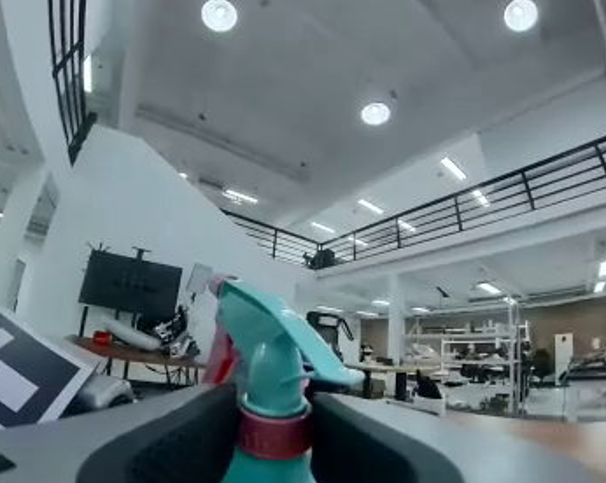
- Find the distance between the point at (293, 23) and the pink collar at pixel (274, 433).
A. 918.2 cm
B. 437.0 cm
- B.
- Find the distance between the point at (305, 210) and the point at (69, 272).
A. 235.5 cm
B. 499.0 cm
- B.
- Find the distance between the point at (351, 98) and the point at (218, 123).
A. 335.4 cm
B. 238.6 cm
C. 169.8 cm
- B.
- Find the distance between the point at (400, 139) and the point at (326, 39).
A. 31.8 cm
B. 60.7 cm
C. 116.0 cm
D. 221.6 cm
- D.
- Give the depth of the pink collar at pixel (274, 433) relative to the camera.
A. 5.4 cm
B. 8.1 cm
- B.
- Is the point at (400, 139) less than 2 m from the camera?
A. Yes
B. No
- B.
